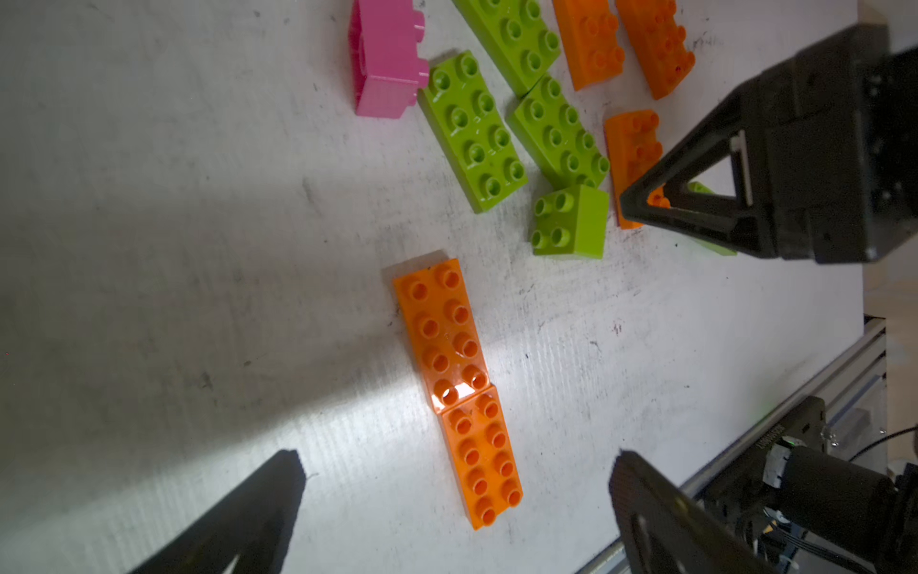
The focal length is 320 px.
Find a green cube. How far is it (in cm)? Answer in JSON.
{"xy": [572, 212], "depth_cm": 15.3}
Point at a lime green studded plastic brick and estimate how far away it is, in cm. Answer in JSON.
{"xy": [546, 126], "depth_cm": 16.6}
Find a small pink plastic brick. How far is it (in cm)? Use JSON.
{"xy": [387, 25], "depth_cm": 11.1}
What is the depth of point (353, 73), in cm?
13.5
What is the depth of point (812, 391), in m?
0.34
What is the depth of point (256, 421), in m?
0.13
